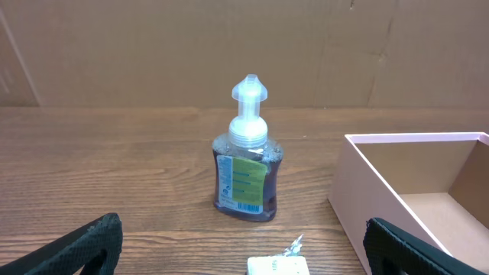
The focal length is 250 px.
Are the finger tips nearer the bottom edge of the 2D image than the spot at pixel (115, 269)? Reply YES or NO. NO.
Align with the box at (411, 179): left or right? Right.
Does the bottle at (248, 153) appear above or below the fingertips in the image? Above.
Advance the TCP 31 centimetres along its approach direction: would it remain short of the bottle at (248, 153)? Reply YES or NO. NO.
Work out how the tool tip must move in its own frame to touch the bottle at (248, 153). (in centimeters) 0.4 centimetres to the right; 5.6 centimetres down; 15.7 centimetres forward.
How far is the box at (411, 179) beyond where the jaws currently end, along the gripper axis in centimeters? 21.3 centimetres.
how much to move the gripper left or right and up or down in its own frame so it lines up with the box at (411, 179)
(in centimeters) 23.2 centimetres to the right; 13.1 centimetres down.
